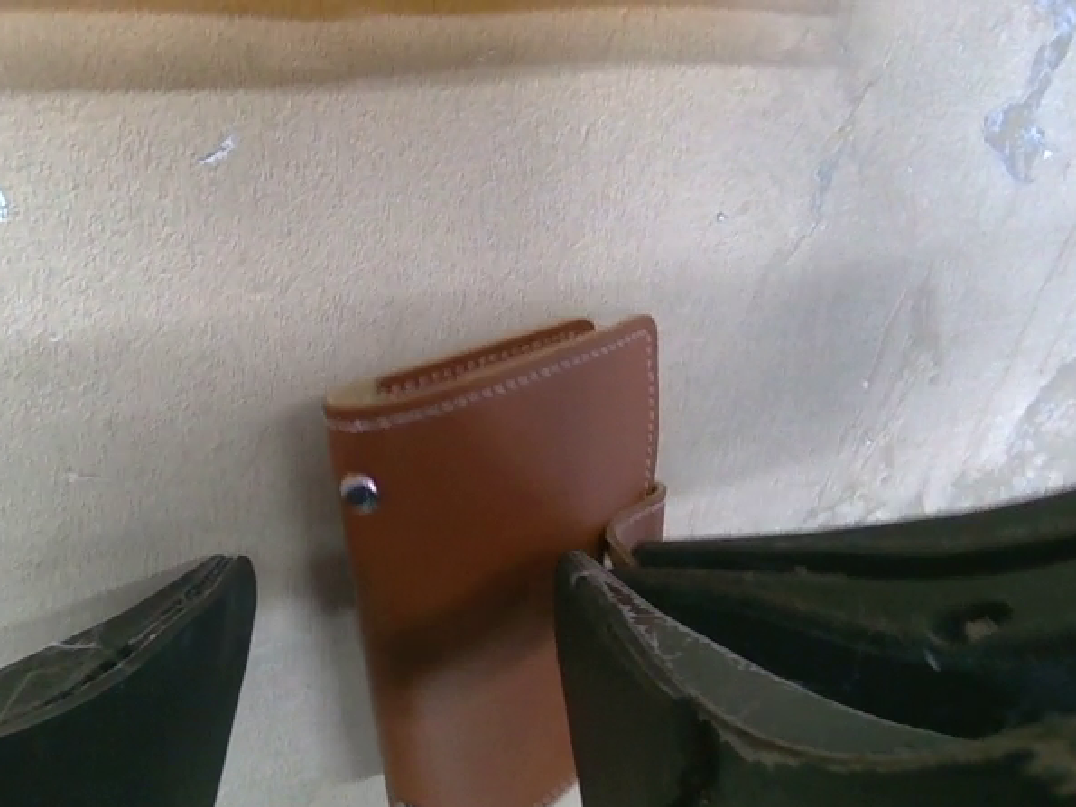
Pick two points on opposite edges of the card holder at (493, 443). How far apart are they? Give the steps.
Physical size ≈ 10.2 cm
Edge pixels: (485, 347), (560, 795)
Size in pixels = √((560 − 485)² + (795 − 347)²) = 454 px
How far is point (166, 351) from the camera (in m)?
0.136
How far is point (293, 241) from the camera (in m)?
0.140
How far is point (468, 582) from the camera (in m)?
0.147
